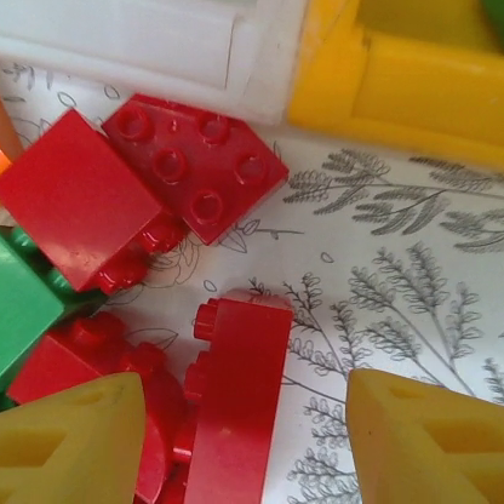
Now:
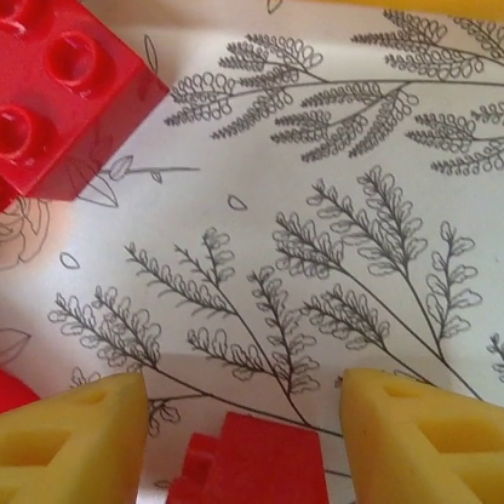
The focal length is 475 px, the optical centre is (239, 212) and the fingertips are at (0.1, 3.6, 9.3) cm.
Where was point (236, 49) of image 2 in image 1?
[334, 157]
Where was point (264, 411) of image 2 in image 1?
[334, 397]
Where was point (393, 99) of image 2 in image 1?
[433, 200]
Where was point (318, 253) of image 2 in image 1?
[377, 295]
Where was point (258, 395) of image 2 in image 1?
[331, 386]
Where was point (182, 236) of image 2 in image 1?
[288, 276]
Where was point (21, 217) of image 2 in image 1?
[179, 253]
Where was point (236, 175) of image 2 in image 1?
[328, 239]
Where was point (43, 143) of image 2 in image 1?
[225, 215]
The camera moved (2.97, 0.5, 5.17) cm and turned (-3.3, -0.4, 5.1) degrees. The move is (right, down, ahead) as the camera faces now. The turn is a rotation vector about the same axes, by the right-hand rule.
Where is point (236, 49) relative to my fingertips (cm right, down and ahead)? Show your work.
Same point in image 1: (334, 157)
Lens distortion: small
Corrected for the turn = (334, 157) rotated by (3.3, 0.4, -5.1) degrees = (332, 120)
Parallax in x = 332 - 236 = 96 px
Pixels from centre = 332 - 239 = 93 px
Depth = (focal length * move right - pixels from centre * move ahead) / parallax = (475 * 2.97 - 93 * 5.17) / 96 = (1410.75 - 480.81) / 96 = 929.94 / 96 = 9.7 cm
Right of the camera = (x - centre x) * depth / focal length = (236 - 239) * 9.7 / 475 = -0.1 cm
Down from the camera = (y - centre y) * depth / focal length = (49 - 212) * 9.7 / 475 = -3.3 cm
Offset = (right, down, depth) - fingertips = (-0.1, -3.3, 9.7) - (0.1, 3.6, 9.3) = (-0.2, -6.9, 0.4) cm
Between the fingers? no
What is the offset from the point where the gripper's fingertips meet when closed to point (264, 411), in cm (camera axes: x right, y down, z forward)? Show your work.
Same point in image 1: (334, 397)
Lens distortion: small
Corrected for the turn = (334, 397) rotated by (3.3, 0.4, -5.1) degrees = (350, 357)
Parallax in x = 350 - 264 = 86 px
Pixels from centre = 350 - 239 = 111 px
Depth = (focal length * move right - pixels from centre * move ahead) / parallax = (475 * 2.97 - 111 * 5.17) / 86 = (1410.75 - 573.87) / 86 = 836.88 / 86 = 9.7 cm
Right of the camera = (x - centre x) * depth / focal length = (264 - 239) * 9.7 / 475 = 0.5 cm
Down from the camera = (y - centre y) * depth / focal length = (411 - 212) * 9.7 / 475 = 4.1 cm
Offset = (right, down, depth) - fingertips = (0.5, 4.1, 9.7) - (0.1, 3.6, 9.3) = (0.4, 0.5, 0.4) cm
Between the fingers? yes
